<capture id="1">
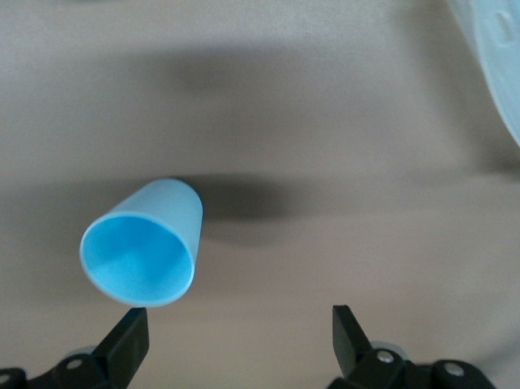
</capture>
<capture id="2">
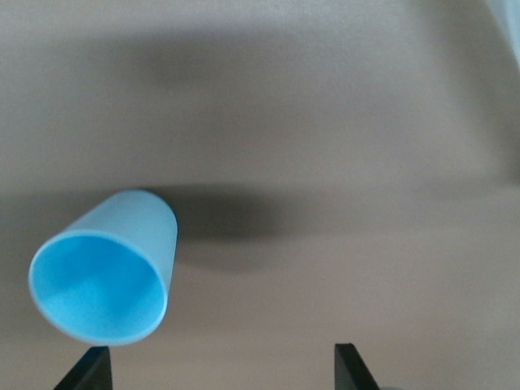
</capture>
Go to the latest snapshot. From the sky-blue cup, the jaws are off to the right as seen in the photo.
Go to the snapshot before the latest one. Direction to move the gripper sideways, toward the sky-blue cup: left.
